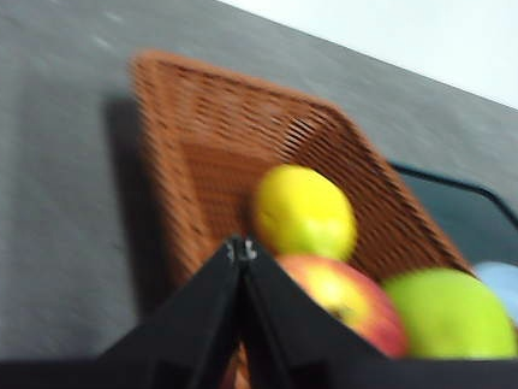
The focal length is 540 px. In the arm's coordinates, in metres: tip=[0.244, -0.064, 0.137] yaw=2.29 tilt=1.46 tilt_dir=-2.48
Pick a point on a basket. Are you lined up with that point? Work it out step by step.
Basket: at (209, 131)
Going straight down, the gripper lands: below the image
Error right in the image: about 0.024 m
Error up in the image: about 0.267 m
Image right, in the arm's axes = (cos(yaw), sin(yaw)) = (cos(2.29), sin(2.29)) = (-0.659, 0.752)
Image up, in the arm's axes = (-sin(yaw), cos(yaw)) = (-0.752, -0.659)
Move = error right * image right + error up * image up = 0.024 * (-0.659, 0.752) + 0.267 * (-0.752, -0.659) = (-0.217, -0.158) m
Goal = tip + move = (0.244, -0.064) + (-0.217, -0.158) = (0.027, -0.222) m
Distance to move = sqrt((-0.217)^2 + (-0.158)^2) = 0.268 m
Lined up (within 0.02 m)? 0.268 >= 0.02, so no
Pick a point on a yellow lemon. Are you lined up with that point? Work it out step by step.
Yellow lemon: at (303, 211)
Going straight down, the gripper lands: below the image
Error right in the image: about 0.073 m
Error up in the image: about 0.149 m
Image right, in the arm's axes = (cos(yaw), sin(yaw)) = (cos(2.29), sin(2.29)) = (-0.659, 0.752)
Image up, in the arm's axes = (-sin(yaw), cos(yaw)) = (-0.752, -0.659)
Move = error right * image right + error up * image up = 0.073 * (-0.659, 0.752) + 0.149 * (-0.752, -0.659) = (-0.160, -0.043) m
Goal = tip + move = (0.244, -0.064) + (-0.160, -0.043) = (0.084, -0.107) m
Distance to move = sqrt((-0.160)^2 + (-0.043)^2) = 0.166 m
Lined up (within 0.02 m)? 0.166 >= 0.02, so no
